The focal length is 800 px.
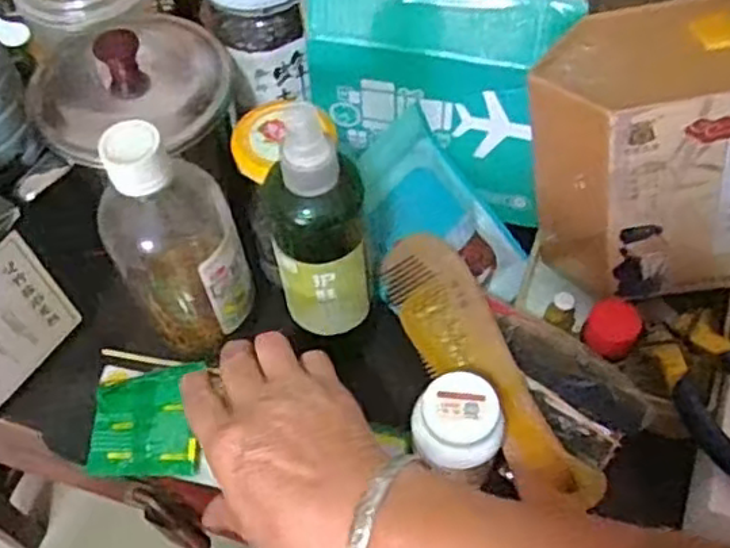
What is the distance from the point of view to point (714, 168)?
41.4 centimetres

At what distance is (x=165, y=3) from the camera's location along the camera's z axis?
1.852ft

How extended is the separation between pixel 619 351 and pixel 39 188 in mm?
362

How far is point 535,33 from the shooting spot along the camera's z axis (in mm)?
453

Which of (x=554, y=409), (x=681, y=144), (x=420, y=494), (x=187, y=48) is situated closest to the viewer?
(x=420, y=494)

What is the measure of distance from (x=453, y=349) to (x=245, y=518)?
171mm

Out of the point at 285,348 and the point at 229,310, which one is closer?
the point at 285,348

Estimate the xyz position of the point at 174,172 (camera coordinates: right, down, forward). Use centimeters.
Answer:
(-10.1, -5.4, 42.4)

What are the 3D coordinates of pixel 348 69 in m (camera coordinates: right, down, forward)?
(-0.010, -0.128, 0.503)

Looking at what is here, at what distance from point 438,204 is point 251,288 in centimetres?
13.4

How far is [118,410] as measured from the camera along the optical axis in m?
0.502

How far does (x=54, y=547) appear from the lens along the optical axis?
135.3 cm

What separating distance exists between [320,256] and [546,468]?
0.179 metres

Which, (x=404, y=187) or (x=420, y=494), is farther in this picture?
(x=404, y=187)

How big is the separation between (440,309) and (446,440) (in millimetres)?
98

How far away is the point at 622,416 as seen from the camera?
1.491 ft

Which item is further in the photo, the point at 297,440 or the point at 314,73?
the point at 314,73

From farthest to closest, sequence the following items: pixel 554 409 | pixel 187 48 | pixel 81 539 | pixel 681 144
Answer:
pixel 81 539
pixel 187 48
pixel 554 409
pixel 681 144

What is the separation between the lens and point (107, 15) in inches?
21.69

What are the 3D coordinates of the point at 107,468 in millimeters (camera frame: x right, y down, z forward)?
(-158, 120, 487)

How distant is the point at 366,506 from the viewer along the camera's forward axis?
344 millimetres

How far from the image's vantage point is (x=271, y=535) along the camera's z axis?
1.180ft

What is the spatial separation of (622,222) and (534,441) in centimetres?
13.3
